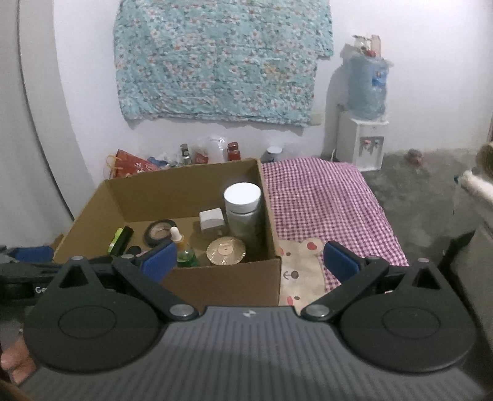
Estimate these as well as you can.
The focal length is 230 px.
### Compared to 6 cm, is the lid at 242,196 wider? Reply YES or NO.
NO

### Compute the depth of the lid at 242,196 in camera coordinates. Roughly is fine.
approx. 30 cm

